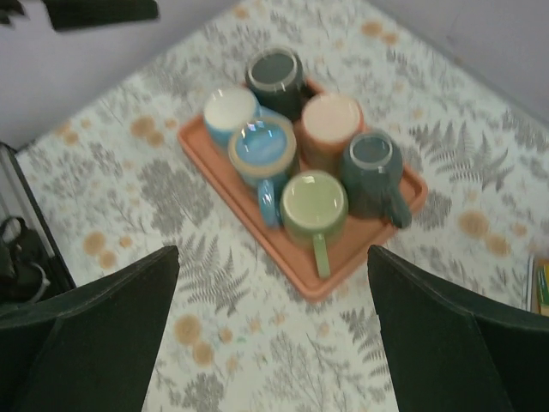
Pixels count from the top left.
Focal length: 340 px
Operator: A person stands across from the camera looking straight at it. To that person, is the light blue mug at pixel (263, 148) on the left or right side of the dark grey mug at pixel (372, 165)?
Robot: right
Operator: If this camera image were flipped horizontally twice, which side of the light blue mug at pixel (263, 148) would the dark grey mug at pixel (372, 165) be on: right or left?
Robot: right
